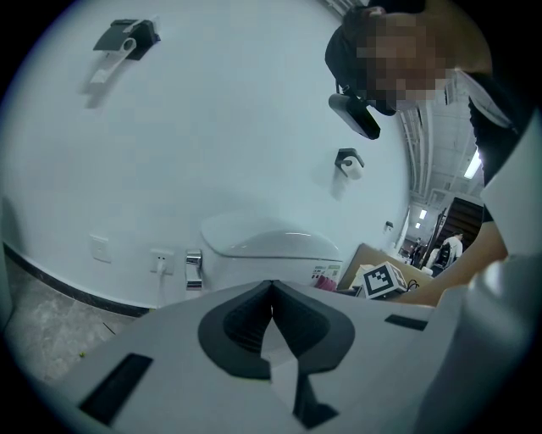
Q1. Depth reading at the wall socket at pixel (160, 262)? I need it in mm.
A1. The distance from the camera to the wall socket at pixel (160, 262) is 362 mm.

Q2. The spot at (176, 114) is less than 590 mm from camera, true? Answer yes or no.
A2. Yes

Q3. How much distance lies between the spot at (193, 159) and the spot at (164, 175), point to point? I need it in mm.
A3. Measured in 3D, the distance from the spot at (193, 159) to the spot at (164, 175) is 101 mm.

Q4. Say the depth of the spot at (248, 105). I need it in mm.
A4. Looking through the camera, the spot at (248, 105) is about 358 mm away.

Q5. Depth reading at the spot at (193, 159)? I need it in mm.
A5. The spot at (193, 159) sits 340 mm from the camera.

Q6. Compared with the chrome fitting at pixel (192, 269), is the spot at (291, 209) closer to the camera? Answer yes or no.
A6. No

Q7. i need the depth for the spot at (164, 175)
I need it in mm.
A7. Looking through the camera, the spot at (164, 175) is about 312 mm away.

